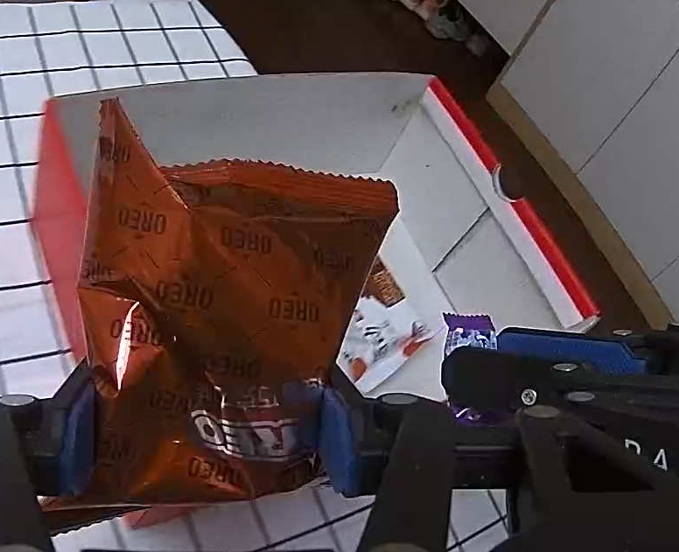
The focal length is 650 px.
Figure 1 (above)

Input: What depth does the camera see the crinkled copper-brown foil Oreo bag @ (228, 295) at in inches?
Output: 5 inches
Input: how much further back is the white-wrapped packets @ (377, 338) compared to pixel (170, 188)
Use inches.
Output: 11 inches
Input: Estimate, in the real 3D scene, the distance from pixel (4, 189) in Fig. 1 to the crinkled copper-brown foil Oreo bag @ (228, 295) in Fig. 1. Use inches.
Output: 13 inches
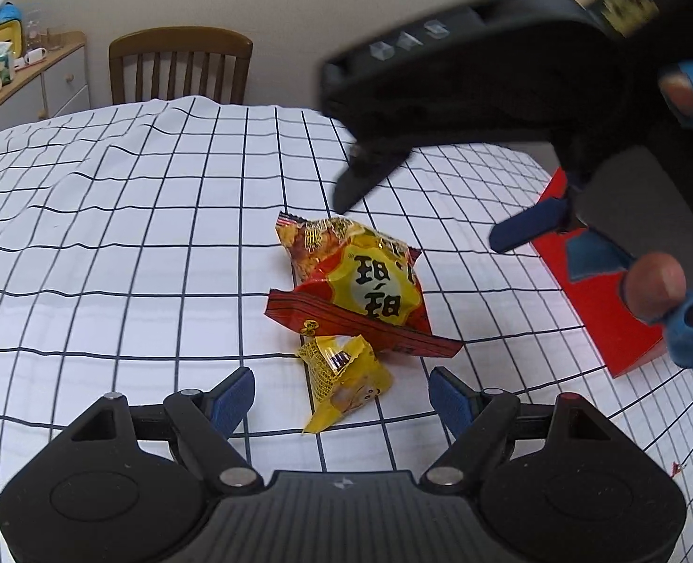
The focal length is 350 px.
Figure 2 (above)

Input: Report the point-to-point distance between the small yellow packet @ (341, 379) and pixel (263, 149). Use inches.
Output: 11 inches
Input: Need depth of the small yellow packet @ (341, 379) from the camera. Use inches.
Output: 6 inches
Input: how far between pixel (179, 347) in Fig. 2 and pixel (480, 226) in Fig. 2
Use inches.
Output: 12 inches
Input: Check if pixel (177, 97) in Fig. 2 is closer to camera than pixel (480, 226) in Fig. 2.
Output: no
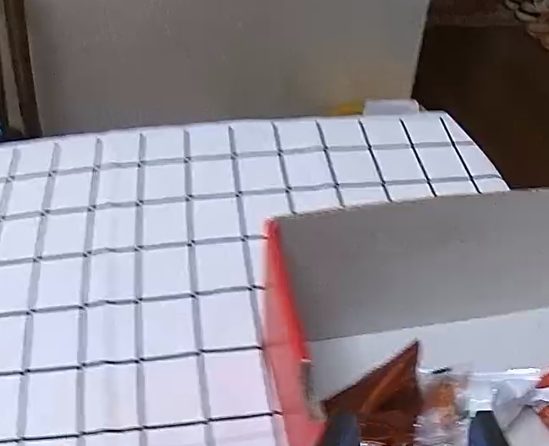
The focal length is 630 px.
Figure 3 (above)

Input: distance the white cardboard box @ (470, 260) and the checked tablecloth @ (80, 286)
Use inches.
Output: 10 inches
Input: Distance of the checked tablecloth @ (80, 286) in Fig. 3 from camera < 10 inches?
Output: no
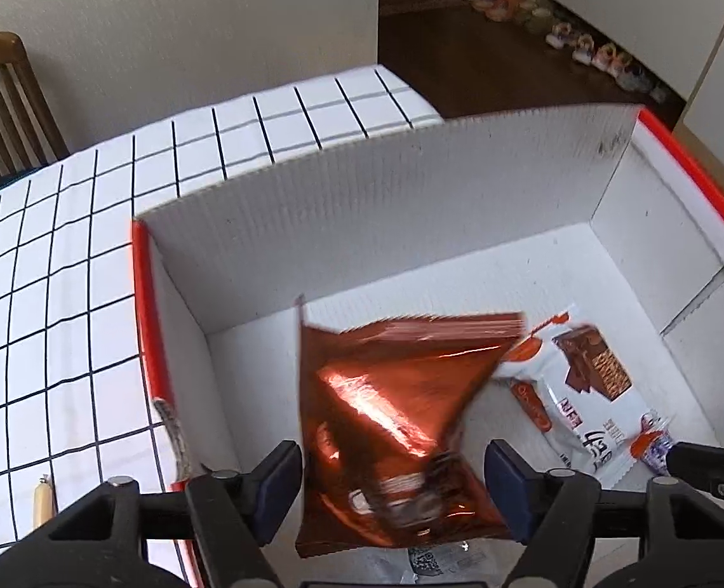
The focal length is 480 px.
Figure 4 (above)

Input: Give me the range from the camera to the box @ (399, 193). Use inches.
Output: 9 inches
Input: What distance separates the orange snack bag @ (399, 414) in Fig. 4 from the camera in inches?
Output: 5 inches
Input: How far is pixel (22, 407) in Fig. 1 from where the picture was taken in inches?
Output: 4 inches
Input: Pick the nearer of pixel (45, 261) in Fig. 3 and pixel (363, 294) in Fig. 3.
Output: pixel (363, 294) in Fig. 3
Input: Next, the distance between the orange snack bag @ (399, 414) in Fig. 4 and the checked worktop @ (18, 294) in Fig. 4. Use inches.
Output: 13 inches
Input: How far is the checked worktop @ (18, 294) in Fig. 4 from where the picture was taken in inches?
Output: 12 inches
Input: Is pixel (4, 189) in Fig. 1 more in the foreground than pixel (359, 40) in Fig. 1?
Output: yes
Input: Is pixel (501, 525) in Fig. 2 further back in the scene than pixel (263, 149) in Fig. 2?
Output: no
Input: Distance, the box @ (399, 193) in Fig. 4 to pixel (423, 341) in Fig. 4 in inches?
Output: 5 inches
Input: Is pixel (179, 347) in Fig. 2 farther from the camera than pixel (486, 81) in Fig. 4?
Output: no
